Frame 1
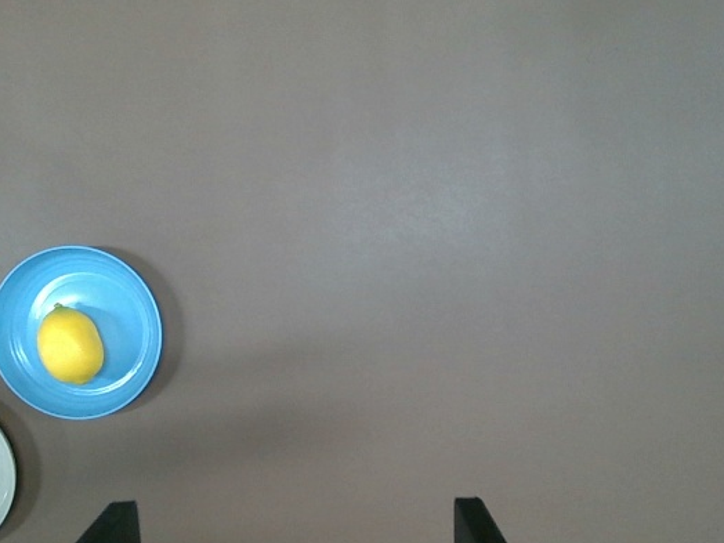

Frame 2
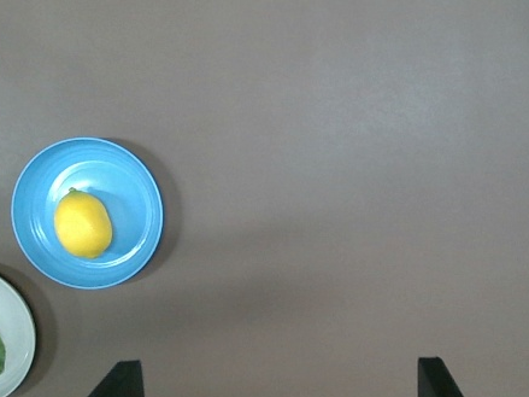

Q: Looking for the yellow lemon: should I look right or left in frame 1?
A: Left
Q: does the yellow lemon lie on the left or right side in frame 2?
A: Left
